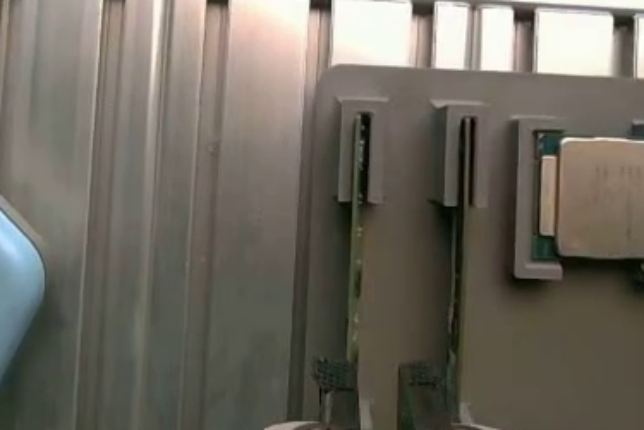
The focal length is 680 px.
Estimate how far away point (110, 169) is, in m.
0.26
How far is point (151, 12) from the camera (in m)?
0.26
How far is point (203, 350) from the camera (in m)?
0.26
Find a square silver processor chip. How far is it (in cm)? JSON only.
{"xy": [608, 184], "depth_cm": 24.0}
